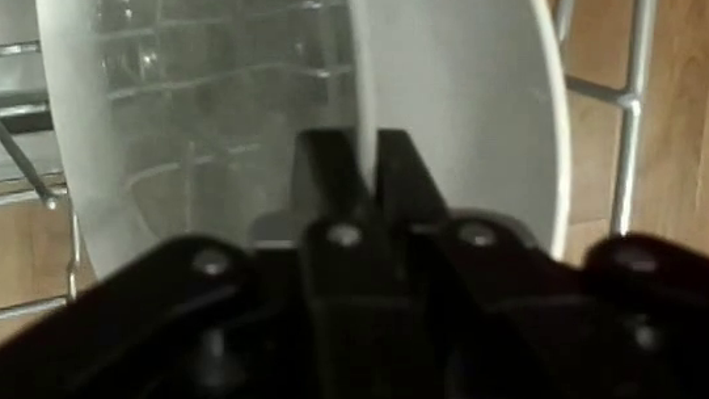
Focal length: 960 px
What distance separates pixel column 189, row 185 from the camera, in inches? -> 9.9 inches
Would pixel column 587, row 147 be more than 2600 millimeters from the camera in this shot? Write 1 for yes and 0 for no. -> 0
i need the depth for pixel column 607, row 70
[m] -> 1.266 meters
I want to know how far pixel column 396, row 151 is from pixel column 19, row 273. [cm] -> 90.3 centimeters
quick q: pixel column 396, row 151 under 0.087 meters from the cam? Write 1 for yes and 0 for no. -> 0
